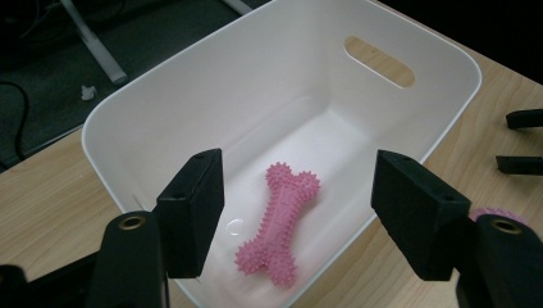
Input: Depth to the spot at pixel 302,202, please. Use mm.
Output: 280 mm
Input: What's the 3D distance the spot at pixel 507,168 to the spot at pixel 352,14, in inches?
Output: 9.7 in
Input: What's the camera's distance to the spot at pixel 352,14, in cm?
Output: 26.8 cm
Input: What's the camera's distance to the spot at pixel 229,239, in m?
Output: 0.286 m
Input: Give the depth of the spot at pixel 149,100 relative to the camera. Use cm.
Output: 21.9 cm
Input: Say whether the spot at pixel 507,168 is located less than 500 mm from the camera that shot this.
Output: Yes
